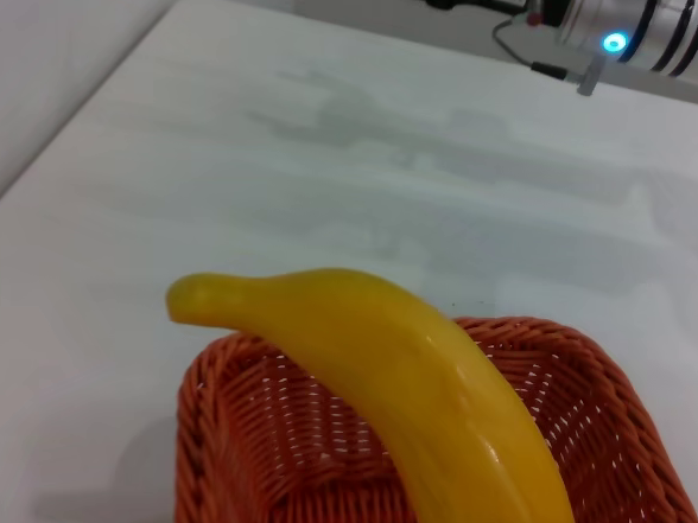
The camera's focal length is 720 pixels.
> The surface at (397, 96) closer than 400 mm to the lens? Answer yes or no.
No
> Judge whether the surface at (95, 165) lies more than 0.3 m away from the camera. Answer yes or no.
Yes
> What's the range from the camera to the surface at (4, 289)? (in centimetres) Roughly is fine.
Approximately 51 cm
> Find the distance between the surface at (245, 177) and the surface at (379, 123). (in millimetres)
Approximately 173 mm
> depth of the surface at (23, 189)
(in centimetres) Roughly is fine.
Approximately 59 cm
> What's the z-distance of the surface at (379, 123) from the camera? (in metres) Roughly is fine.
Approximately 0.75 m
